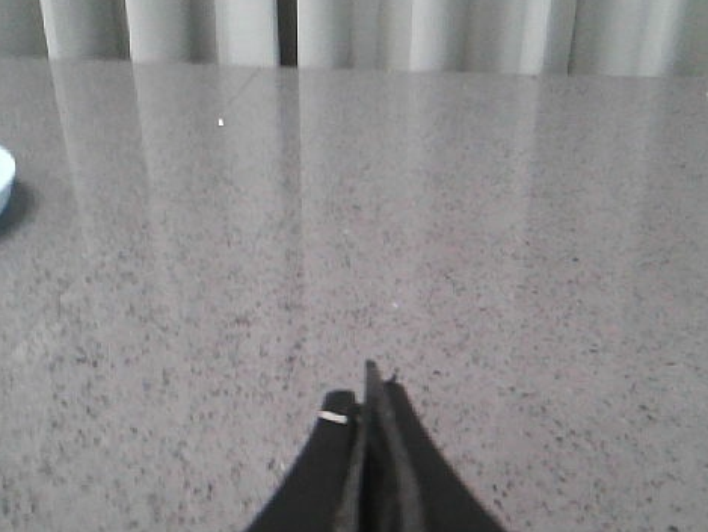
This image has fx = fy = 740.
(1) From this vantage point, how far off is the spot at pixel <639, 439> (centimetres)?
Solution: 25
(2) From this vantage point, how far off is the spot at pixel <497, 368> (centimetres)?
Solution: 29
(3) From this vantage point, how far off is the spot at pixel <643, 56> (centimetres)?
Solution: 73
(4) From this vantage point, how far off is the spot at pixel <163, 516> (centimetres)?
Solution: 22
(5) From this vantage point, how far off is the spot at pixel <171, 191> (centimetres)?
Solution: 45
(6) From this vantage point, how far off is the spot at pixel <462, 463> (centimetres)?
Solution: 24
